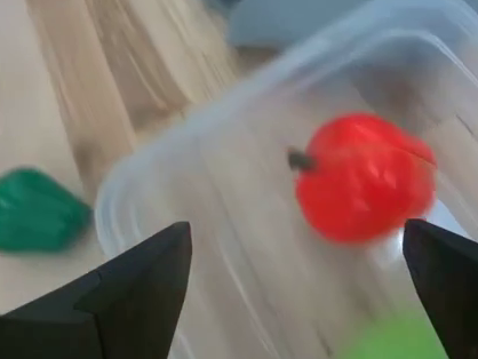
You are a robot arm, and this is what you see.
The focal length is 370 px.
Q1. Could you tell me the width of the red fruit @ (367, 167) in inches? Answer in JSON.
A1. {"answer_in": 2.4}

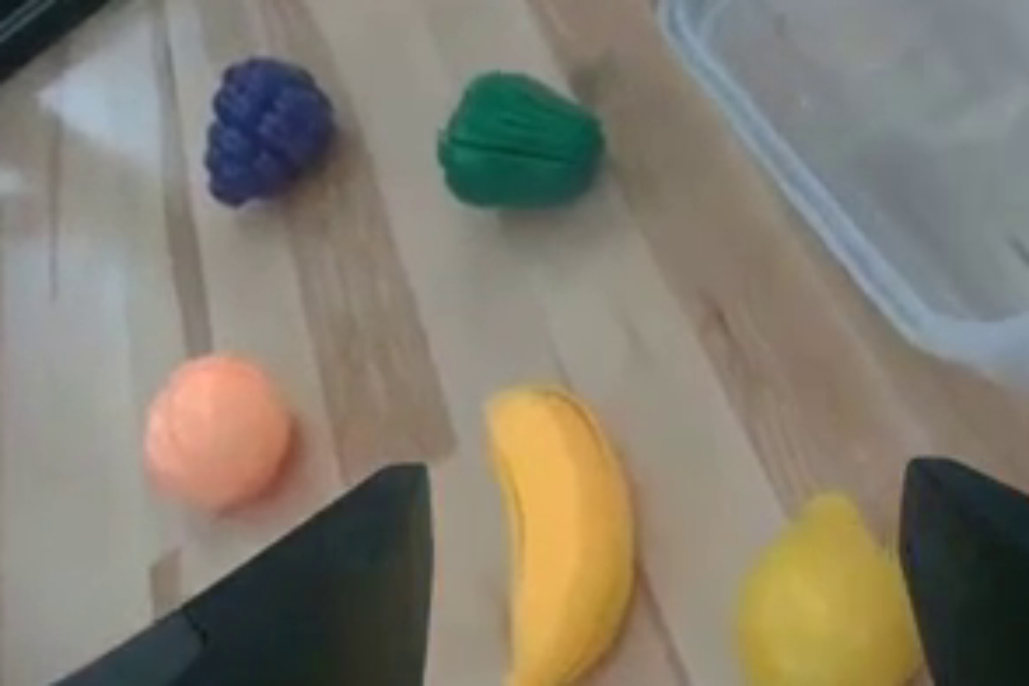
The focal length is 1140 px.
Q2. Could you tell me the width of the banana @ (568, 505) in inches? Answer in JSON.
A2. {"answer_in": 1.3}

